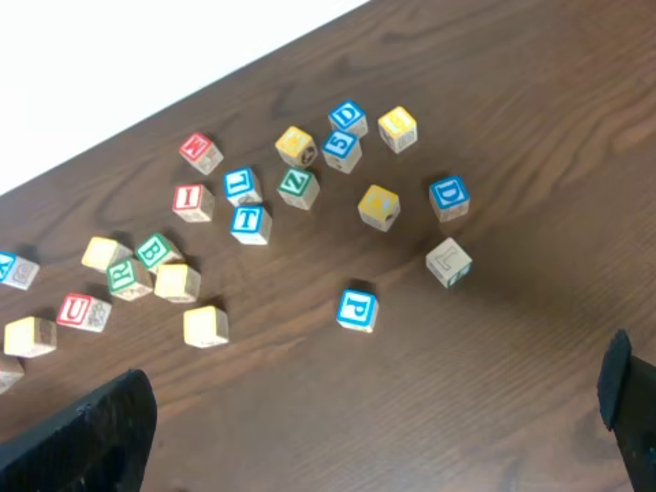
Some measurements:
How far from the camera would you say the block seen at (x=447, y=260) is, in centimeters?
It's roughly 40.0 centimeters from the lens.

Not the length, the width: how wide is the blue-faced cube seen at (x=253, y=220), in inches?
1.5 inches wide.

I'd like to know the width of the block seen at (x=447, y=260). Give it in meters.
Somewhere near 0.035 meters.

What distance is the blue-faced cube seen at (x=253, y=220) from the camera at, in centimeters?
About 43.9 centimeters.

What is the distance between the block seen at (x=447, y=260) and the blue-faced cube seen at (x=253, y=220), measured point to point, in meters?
Somewhere around 0.193 meters.

